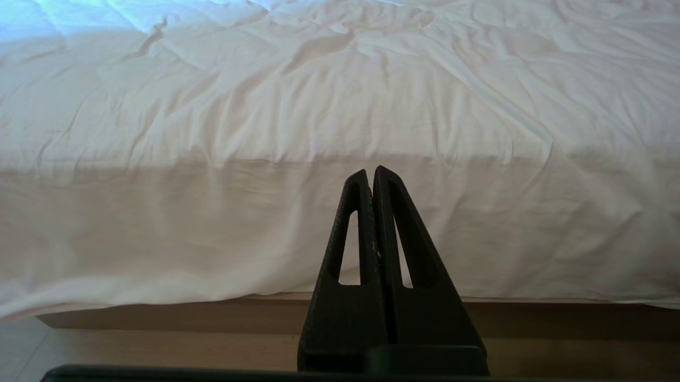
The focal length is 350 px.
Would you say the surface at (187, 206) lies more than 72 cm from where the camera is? no
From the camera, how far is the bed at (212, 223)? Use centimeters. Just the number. 40.6
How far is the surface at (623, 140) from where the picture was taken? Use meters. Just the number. 0.342
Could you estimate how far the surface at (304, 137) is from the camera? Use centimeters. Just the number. 35.9
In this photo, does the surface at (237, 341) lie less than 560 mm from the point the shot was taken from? no
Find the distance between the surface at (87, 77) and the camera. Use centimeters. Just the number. 42.9
